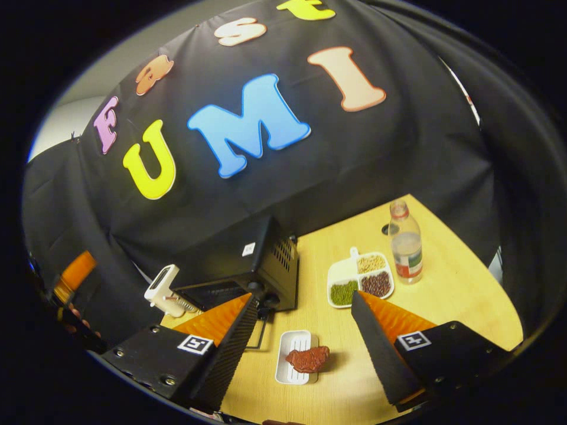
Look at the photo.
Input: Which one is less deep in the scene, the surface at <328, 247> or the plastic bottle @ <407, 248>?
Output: plastic bottle @ <407, 248>
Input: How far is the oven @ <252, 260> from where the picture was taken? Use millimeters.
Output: 378
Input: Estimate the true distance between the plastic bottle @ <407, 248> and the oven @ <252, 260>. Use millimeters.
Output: 298
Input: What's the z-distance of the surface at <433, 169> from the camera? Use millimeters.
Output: 468
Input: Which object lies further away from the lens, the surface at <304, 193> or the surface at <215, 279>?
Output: surface at <304, 193>
